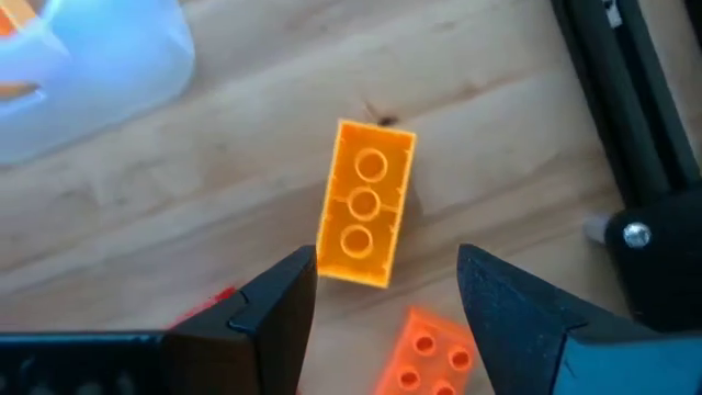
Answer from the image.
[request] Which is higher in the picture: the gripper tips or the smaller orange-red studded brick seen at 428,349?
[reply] In the picture, the gripper tips appear higher than the smaller orange-red studded brick seen at 428,349.
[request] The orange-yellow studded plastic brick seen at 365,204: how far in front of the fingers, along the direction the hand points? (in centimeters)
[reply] 4 cm forward.
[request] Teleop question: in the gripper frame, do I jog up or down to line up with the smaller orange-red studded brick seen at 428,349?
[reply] You'd move down.
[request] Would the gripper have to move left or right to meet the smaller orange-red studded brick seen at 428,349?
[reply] Going by the photo, right.
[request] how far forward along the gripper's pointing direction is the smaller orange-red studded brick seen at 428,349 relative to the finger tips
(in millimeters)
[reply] It's 23 mm.
